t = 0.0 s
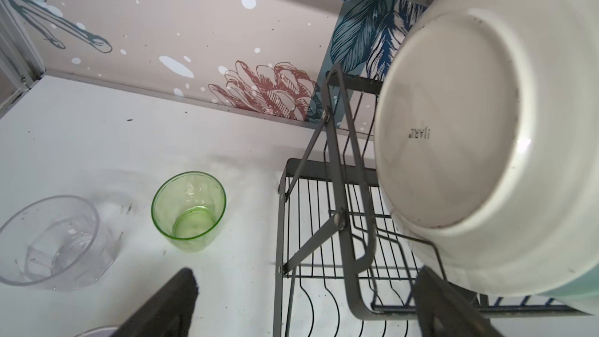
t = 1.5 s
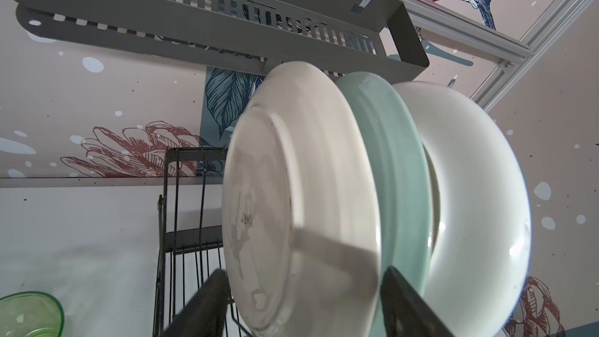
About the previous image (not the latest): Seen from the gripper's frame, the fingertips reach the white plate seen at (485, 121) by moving ten centimetres right, three centimetres up and six centimetres forward.
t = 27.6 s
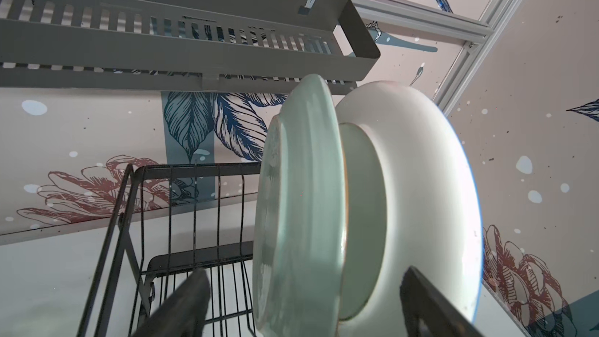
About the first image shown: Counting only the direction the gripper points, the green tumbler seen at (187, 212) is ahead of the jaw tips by twenty-three centimetres.
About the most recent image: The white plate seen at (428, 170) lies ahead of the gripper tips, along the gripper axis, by four centimetres.
